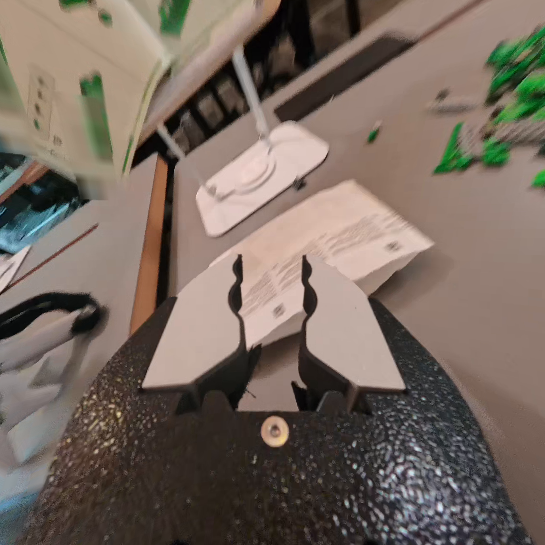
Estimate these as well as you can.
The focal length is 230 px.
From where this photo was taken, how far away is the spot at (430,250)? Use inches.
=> 8.3 inches
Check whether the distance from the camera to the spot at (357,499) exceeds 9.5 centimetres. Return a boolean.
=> false
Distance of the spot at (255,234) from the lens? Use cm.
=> 29.4 centimetres
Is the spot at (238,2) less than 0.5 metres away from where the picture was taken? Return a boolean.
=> true
